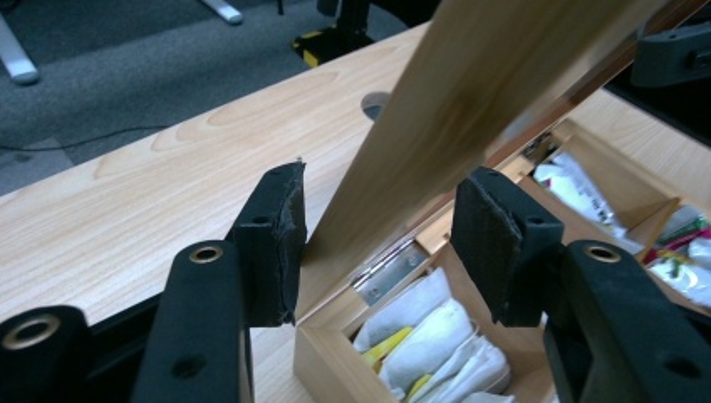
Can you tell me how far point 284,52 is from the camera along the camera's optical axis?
1492 millimetres

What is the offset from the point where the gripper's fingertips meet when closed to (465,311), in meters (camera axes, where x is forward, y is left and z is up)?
(0.064, -0.043, -0.051)

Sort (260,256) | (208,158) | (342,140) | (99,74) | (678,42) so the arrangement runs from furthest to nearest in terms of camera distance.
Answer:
(99,74) > (342,140) > (208,158) > (678,42) > (260,256)

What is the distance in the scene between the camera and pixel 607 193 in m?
0.240

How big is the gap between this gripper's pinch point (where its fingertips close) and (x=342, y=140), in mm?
204

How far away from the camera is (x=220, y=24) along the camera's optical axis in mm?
1540

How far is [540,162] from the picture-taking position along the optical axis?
22.0 cm

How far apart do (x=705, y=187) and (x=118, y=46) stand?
168.0 cm

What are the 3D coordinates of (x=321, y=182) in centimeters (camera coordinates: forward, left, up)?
(27.6, 2.6, 1.5)

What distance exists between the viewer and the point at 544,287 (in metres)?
0.077

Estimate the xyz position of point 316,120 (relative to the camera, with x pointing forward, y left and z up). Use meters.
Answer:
(0.317, 0.034, 0.071)

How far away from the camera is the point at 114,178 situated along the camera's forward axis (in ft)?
0.815

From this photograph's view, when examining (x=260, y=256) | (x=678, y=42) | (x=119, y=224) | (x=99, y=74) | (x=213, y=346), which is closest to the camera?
(x=213, y=346)

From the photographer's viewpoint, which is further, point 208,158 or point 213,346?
point 208,158

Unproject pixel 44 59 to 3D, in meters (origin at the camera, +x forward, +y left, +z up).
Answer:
(1.241, 1.068, 0.488)

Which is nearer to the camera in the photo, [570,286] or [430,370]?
[570,286]

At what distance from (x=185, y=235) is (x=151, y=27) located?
1582 millimetres

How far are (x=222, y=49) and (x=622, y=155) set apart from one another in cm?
150.8

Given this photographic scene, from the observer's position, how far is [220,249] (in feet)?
0.243

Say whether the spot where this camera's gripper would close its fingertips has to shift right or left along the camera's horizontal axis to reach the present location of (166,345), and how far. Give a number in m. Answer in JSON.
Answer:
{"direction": "left", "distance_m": 0.037}

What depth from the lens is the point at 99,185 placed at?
0.243 metres

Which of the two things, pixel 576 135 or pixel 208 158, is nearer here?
pixel 576 135

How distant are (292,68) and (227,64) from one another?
24.8cm

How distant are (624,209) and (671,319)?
223 millimetres

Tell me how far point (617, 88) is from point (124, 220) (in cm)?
51.7

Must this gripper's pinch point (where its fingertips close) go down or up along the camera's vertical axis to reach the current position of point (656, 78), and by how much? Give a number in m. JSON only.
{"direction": "up", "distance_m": 0.060}

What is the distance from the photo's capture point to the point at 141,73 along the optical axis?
4.203ft
